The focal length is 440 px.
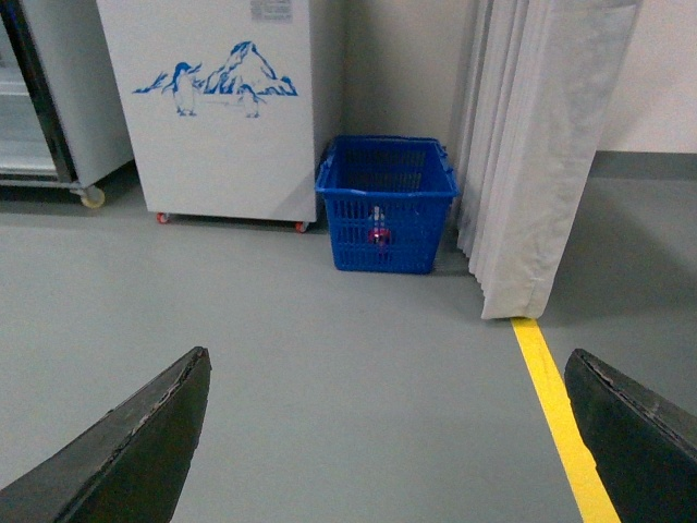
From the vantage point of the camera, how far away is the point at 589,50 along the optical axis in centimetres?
66.4

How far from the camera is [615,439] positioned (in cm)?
8.3

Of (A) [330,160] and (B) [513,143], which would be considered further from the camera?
(A) [330,160]

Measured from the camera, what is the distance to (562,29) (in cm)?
64.6

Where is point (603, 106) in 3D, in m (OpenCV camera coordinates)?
(0.419, -0.264, 0.705)

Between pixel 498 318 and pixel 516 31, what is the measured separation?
582 millimetres

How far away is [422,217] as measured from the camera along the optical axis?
3.305 feet

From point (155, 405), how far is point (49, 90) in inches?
51.87

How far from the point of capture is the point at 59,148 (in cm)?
117.3

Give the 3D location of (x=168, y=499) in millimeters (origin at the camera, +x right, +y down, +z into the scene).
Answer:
(-35, 45, 83)

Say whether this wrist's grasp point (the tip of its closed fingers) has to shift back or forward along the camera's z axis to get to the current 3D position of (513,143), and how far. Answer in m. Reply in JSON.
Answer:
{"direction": "forward", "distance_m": 0.678}

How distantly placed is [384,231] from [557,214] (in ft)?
1.25

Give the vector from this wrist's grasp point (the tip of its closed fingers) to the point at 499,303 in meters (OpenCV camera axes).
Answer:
(0.317, 0.057, 0.836)

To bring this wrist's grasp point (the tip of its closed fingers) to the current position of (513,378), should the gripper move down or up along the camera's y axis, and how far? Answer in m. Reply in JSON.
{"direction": "down", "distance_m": 0.193}

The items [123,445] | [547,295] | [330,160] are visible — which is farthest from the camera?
[330,160]

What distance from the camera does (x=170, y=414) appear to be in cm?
8.1

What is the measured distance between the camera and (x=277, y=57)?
964mm

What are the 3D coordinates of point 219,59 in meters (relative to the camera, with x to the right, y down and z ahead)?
(-0.296, -0.475, 0.985)

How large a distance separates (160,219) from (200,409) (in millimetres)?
1349

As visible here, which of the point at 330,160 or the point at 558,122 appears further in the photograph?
the point at 330,160

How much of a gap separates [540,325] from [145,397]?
1001 mm

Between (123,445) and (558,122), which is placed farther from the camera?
(558,122)

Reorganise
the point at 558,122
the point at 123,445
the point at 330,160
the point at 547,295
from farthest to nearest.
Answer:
the point at 330,160 → the point at 547,295 → the point at 558,122 → the point at 123,445

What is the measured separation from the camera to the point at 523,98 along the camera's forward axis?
73.9 centimetres

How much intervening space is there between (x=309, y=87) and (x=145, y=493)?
102.5 cm

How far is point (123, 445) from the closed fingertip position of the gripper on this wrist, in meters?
0.05

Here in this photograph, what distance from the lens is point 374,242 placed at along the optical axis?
1064 millimetres
